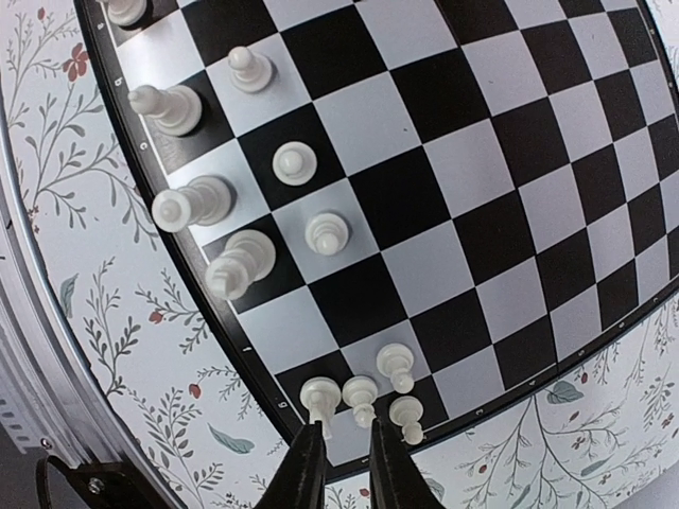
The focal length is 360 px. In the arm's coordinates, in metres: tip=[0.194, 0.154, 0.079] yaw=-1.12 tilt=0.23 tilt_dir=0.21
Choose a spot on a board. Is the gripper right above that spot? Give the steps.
Board: pixel (493, 138)
Spot straight below the gripper: (337, 348)
Offset right in the image: about 0.066 m
Offset up in the image: about 0.086 m
Image right, in the arm's axes = (cos(yaw), sin(yaw)) = (cos(-1.12), sin(-1.12)) = (0.436, -0.900)
Image up, in the arm's axes = (-sin(yaw), cos(yaw)) = (0.900, 0.436)
Move = offset right * image right + offset up * image up = 0.066 * (0.436, -0.900) + 0.086 * (0.900, 0.436) = (0.106, -0.022) m
Goal = tip + move = (0.194, 0.154) + (0.106, -0.022) = (0.300, 0.132) m
Length of the move = sqrt(0.106^2 + (-0.022)^2) = 0.108 m
Lined up (within 0.02 m)? 0.108 >= 0.02, so no
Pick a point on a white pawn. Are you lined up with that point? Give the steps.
White pawn: pixel (175, 108)
Spot straight below the gripper: (337, 348)
Offset right in the image: about -0.055 m
Offset up in the image: about 0.098 m
Image right, in the arm's axes = (cos(yaw), sin(yaw)) = (cos(-1.12), sin(-1.12)) = (0.436, -0.900)
Image up, in the arm's axes = (-sin(yaw), cos(yaw)) = (0.900, 0.436)
Move = offset right * image right + offset up * image up = -0.055 * (0.436, -0.900) + 0.098 * (0.900, 0.436) = (0.064, 0.092) m
Goal = tip + move = (0.194, 0.154) + (0.064, 0.092) = (0.258, 0.246) m
Length of the move = sqrt(0.064^2 + 0.092^2) = 0.112 m
Lined up (within 0.02 m)? 0.112 >= 0.02, so no
